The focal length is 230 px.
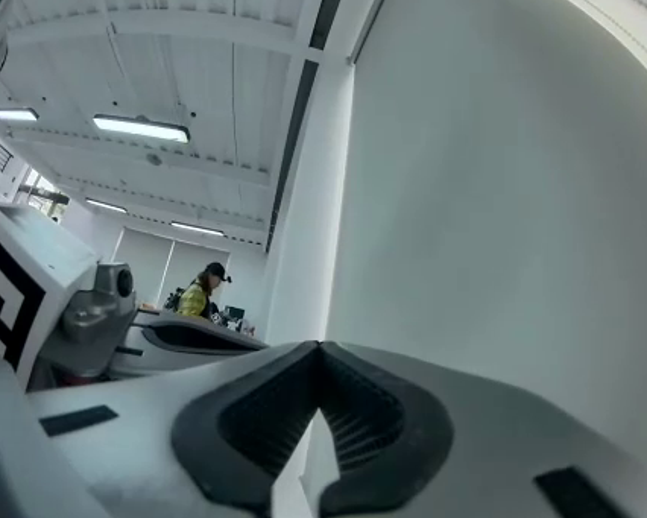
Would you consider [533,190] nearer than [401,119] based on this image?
Yes

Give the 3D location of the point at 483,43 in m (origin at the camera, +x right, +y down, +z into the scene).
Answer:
(0.242, -0.309, 0.206)

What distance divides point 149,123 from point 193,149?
30.01 inches

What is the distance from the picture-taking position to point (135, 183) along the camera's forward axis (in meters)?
3.16

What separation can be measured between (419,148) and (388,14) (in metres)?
0.78

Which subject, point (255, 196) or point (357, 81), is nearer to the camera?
point (357, 81)

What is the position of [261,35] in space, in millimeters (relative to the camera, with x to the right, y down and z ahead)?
(-385, -1323, 968)

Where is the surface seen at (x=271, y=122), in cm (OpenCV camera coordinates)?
(-50.0, -126.2, 187.4)

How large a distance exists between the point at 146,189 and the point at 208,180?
5.150 feet

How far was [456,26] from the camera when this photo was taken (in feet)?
0.84

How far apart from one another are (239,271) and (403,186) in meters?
5.30

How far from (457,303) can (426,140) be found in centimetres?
28.7

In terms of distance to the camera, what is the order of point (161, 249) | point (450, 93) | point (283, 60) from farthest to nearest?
point (161, 249), point (283, 60), point (450, 93)

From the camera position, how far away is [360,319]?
520 millimetres

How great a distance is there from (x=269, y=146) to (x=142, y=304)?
493.9 cm

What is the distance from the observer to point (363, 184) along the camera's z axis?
62.9 cm

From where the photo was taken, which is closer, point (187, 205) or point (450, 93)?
point (450, 93)

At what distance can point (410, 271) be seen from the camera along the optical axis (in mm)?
369

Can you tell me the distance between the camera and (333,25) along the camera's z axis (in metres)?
0.82

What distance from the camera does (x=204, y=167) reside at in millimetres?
2484

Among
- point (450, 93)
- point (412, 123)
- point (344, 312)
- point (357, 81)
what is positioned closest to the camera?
point (450, 93)

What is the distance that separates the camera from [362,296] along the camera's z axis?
1.749 feet

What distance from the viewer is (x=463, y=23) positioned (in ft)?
0.77
